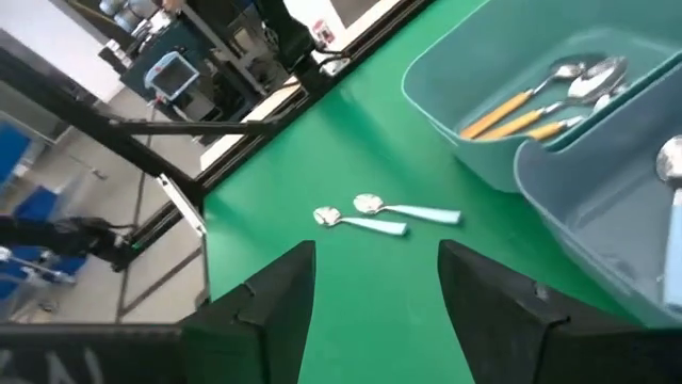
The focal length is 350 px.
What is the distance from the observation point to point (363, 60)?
2.330ft

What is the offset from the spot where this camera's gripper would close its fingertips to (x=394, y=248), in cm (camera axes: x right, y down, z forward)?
(5.2, 4.6, 31.5)

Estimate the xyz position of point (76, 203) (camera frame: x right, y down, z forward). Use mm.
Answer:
(-3095, 87, 3946)

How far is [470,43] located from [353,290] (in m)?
0.330

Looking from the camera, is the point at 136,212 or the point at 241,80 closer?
the point at 241,80

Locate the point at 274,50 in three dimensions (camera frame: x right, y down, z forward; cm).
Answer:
(-12.7, -26.4, 62.7)

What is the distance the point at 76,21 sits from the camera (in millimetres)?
3838

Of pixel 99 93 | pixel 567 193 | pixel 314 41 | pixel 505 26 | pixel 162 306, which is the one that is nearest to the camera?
pixel 567 193

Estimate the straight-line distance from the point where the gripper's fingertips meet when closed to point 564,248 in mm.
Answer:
262

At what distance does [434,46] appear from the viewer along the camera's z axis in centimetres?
39.9

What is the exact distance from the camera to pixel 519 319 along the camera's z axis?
66 mm

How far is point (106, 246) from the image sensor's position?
2.512 ft

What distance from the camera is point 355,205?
0.495 m

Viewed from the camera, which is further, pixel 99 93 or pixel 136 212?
pixel 99 93

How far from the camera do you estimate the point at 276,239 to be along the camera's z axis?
55.5cm

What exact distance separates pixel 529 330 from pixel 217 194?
2.435ft

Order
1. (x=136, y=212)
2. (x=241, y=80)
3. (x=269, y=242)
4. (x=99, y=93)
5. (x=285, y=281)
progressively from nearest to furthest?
(x=285, y=281) < (x=269, y=242) < (x=241, y=80) < (x=136, y=212) < (x=99, y=93)

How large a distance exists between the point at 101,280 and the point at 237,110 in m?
1.841

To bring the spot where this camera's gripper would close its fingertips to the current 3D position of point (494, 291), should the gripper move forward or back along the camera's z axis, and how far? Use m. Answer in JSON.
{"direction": "back", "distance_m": 0.036}

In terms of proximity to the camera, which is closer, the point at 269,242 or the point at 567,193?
the point at 567,193

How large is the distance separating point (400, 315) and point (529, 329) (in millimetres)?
329

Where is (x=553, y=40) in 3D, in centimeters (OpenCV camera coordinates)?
(27.0, -20.0, 44.0)

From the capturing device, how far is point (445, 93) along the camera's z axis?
1.404 feet

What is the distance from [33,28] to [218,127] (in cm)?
474.9

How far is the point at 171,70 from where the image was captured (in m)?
2.372

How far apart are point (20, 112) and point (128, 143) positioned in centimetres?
464.7

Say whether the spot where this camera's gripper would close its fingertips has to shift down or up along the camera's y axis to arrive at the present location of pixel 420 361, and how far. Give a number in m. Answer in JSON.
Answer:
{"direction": "down", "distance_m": 0.143}
